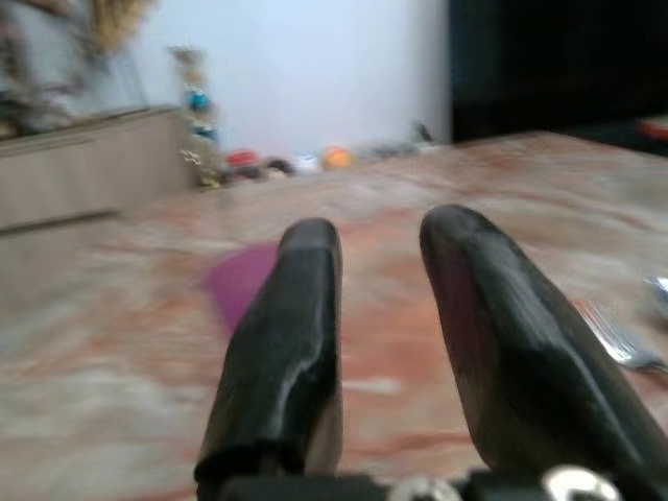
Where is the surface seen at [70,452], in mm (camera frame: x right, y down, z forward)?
(-164, 130, 265)

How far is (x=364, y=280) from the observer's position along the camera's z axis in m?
0.411

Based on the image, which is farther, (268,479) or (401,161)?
(401,161)

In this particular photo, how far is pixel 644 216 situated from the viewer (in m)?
0.448

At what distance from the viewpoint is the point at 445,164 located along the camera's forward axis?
2.725 ft

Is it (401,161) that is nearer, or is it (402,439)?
(402,439)

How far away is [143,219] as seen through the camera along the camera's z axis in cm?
75.8

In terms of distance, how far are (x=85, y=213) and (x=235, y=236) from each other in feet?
1.635

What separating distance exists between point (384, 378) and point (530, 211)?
33.6cm

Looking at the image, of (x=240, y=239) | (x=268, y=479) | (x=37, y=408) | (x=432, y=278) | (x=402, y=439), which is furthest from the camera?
(x=240, y=239)

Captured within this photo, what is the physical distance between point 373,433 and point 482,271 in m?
0.198

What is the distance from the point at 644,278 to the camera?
1.108 ft

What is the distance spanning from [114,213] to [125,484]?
2.580 feet

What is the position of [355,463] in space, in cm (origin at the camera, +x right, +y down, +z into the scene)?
(1.3, 11.6, 22.3)

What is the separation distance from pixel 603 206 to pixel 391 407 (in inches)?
15.61

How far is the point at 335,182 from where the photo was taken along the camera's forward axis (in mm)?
819

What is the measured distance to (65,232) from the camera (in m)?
0.921

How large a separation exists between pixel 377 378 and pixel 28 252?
96.4 centimetres

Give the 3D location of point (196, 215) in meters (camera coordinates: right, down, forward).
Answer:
(-0.245, -0.055, 0.771)

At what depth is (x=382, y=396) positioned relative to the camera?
26.5 centimetres

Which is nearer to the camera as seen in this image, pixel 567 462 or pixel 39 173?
pixel 567 462

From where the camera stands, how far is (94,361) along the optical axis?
0.356 m

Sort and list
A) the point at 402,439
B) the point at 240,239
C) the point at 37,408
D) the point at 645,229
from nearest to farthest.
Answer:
the point at 402,439 → the point at 37,408 → the point at 645,229 → the point at 240,239
